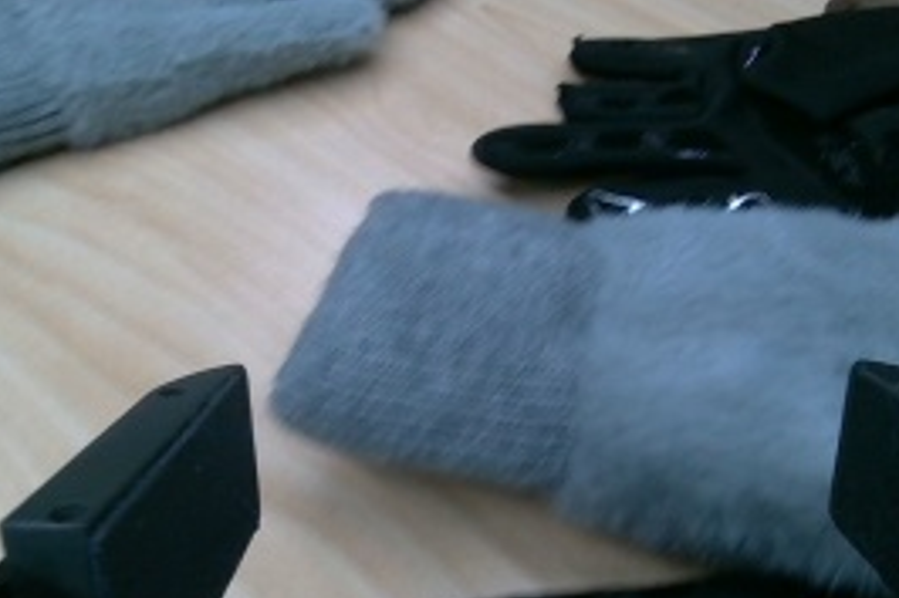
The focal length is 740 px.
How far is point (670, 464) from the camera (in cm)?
14.8
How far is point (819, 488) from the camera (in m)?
0.131
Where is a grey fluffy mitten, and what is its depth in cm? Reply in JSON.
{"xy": [596, 363], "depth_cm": 15.7}
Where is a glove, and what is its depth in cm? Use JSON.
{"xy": [45, 52], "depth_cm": 23.2}
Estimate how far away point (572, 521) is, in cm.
17.2
